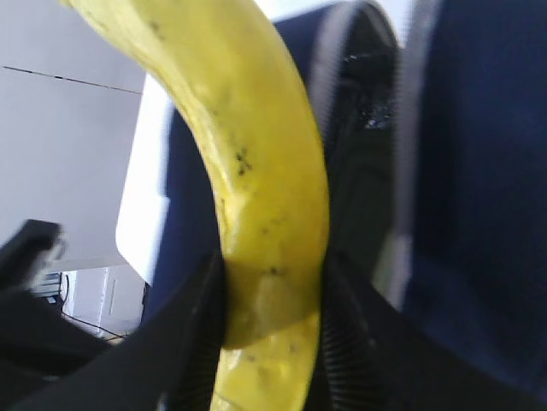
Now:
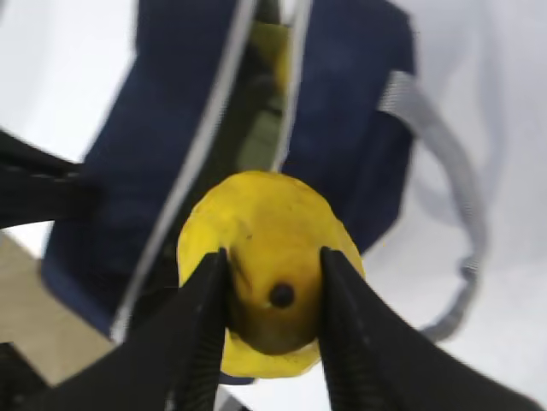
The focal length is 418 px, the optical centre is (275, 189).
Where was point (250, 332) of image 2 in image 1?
moved
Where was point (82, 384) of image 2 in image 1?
on the gripper
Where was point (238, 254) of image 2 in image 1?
moved
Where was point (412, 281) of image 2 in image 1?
out of view
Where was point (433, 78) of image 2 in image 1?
out of view
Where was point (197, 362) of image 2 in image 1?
on the gripper
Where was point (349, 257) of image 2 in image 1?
moved
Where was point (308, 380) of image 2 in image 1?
out of view
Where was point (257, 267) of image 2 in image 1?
moved
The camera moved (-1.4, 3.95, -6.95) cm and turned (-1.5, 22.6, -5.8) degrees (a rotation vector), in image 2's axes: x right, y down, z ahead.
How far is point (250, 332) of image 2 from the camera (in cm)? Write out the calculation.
In image 1: it moved, so can't triangulate
Estimated depth ≈ 10.5 cm
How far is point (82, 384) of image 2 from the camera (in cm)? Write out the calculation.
In image 1: it moves with the camera, so can't triangulate
Estimated depth ≈ 6.2 cm
